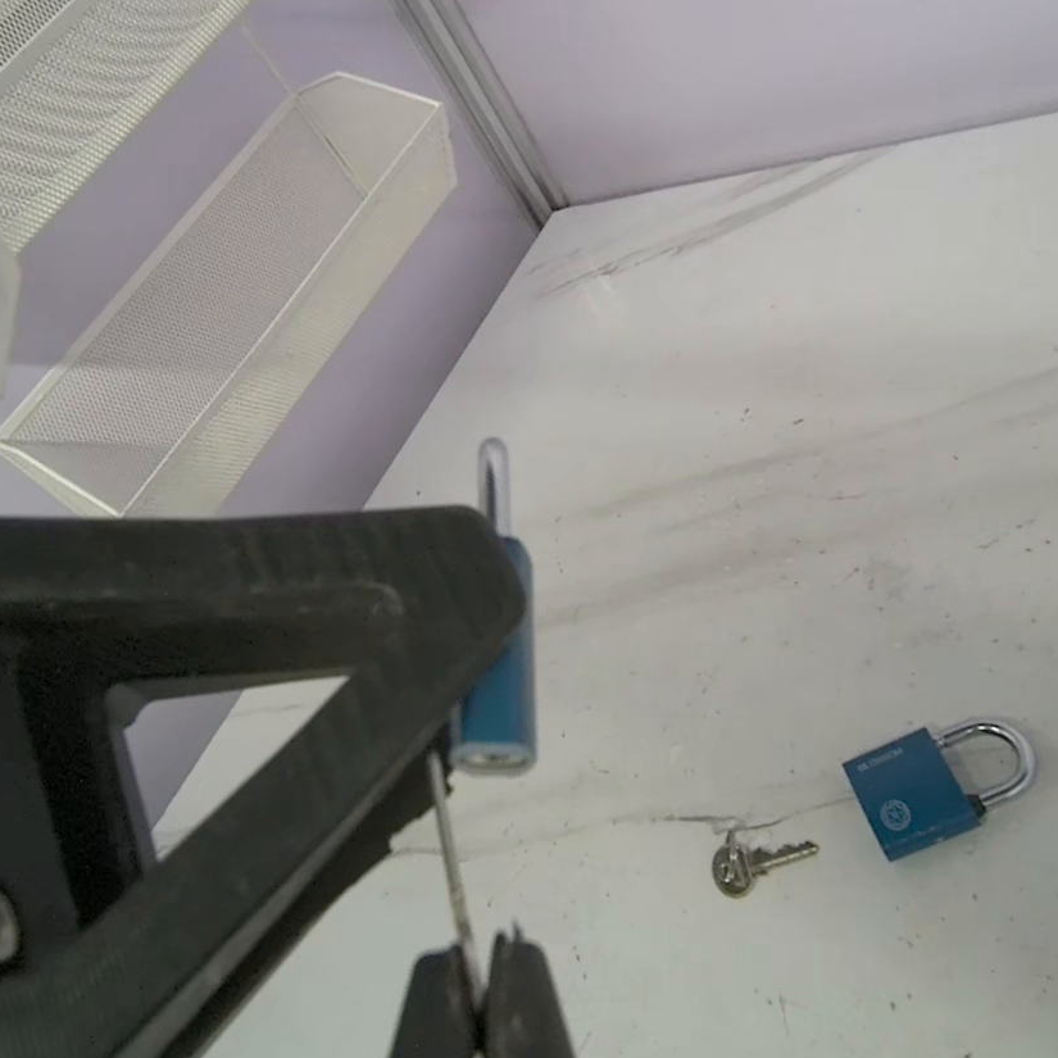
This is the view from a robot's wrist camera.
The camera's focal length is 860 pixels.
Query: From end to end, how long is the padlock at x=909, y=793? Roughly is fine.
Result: 0.06 metres
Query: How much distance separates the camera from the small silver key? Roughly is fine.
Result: 0.35 metres
